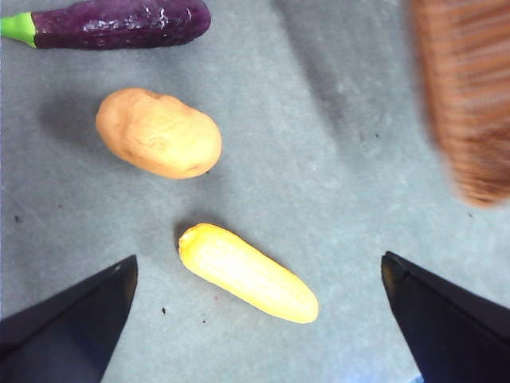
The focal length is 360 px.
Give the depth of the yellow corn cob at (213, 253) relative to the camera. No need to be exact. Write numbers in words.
Twenty-seven centimetres
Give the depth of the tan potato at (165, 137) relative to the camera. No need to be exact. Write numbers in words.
Twenty-six centimetres
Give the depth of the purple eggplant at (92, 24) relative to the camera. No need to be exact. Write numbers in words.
Twenty-nine centimetres
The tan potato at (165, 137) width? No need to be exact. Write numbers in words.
Six centimetres
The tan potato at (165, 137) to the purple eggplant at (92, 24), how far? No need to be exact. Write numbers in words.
Twelve centimetres
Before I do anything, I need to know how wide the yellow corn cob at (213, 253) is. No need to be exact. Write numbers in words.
Four centimetres
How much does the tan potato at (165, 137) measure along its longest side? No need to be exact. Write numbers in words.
Nine centimetres
